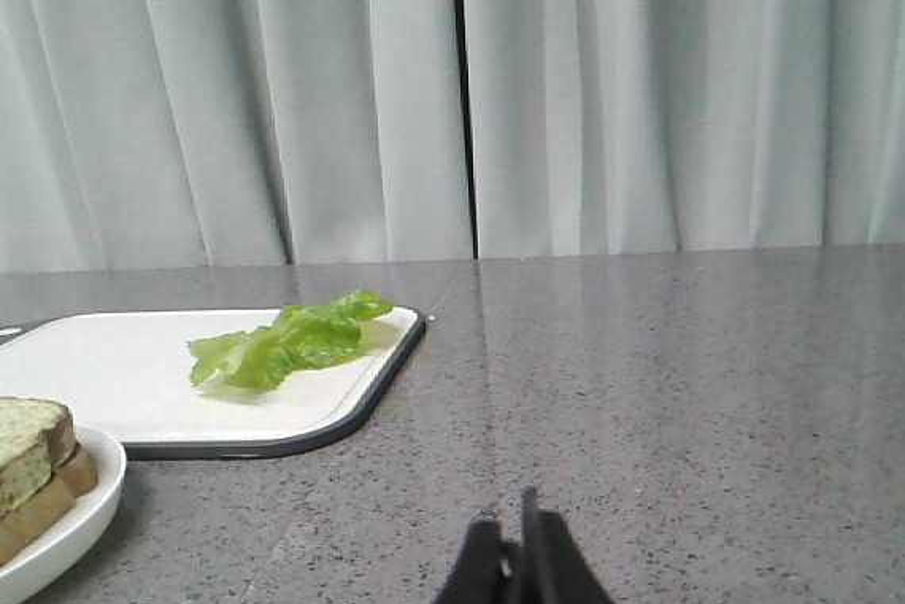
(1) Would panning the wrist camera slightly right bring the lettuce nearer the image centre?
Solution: no
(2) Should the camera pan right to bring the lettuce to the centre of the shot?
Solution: no
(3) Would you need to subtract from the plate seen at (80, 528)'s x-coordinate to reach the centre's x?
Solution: no
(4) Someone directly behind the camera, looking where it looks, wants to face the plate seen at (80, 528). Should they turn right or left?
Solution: left
